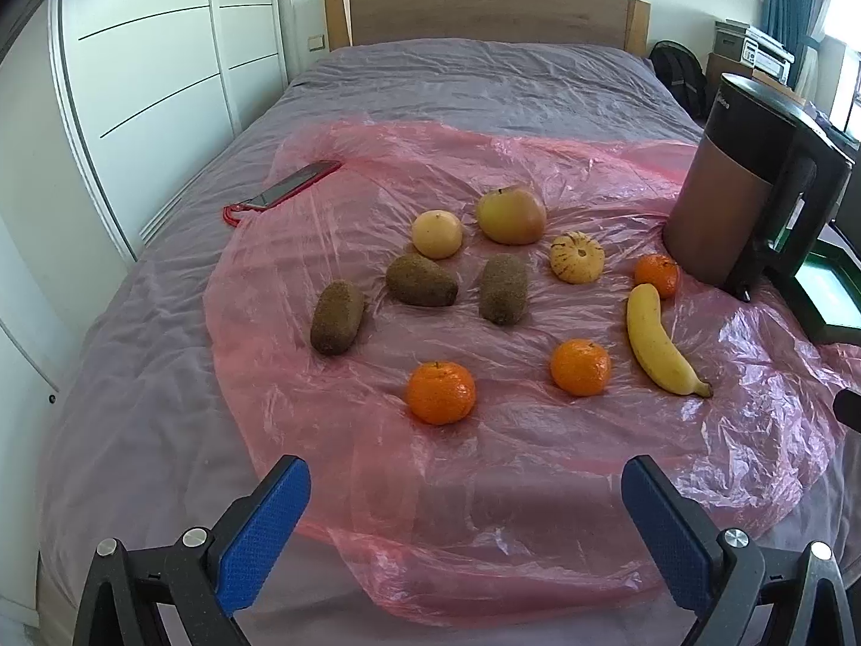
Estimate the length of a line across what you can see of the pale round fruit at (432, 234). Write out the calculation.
Actual size ≈ 5.1 cm
Opposite edges: (411, 234), (463, 234)
Size in pixels = 463 - 411 = 52 px
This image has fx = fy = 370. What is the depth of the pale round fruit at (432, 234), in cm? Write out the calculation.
Depth = focal length × actual size / size in pixels = 370 × 5.1 / 52 = 36.3 cm
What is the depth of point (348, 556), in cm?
15.9
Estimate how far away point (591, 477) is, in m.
0.19
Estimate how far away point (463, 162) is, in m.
0.45
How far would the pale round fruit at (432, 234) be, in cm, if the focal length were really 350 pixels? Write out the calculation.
Depth = focal length × actual size / size in pixels = 350 × 5.1 / 52 = 34.3 cm
